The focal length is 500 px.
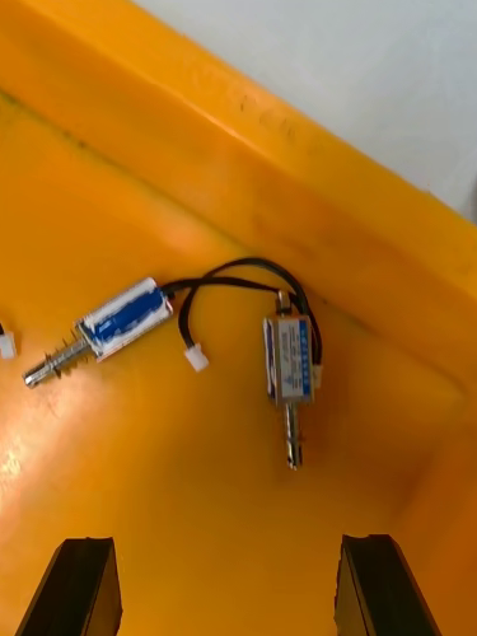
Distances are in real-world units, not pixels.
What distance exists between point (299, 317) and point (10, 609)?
0.457ft

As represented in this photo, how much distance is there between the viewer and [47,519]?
0.17 m

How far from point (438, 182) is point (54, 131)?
14.8 cm

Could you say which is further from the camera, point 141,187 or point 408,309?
point 141,187

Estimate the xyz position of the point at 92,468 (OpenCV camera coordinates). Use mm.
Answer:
(-51, 52, 173)

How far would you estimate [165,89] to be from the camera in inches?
4.64

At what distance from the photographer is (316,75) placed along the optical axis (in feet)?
0.64

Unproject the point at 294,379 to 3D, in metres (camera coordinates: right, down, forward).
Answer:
(0.019, 0.021, 0.169)

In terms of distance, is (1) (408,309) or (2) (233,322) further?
(2) (233,322)

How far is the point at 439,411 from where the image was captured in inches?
7.51

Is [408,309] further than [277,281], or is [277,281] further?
[277,281]

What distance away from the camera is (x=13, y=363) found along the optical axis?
17.2 cm

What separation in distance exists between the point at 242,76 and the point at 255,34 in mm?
91

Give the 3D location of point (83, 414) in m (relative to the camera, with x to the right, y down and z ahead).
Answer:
(-0.054, 0.034, 0.174)

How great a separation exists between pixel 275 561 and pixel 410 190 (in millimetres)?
135

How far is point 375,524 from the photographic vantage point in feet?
0.61

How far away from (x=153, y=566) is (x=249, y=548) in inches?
1.36

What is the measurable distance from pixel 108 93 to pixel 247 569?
0.529ft

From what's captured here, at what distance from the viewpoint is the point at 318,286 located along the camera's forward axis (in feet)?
0.59

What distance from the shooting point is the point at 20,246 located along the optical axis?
175mm

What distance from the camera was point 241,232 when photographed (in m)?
0.18
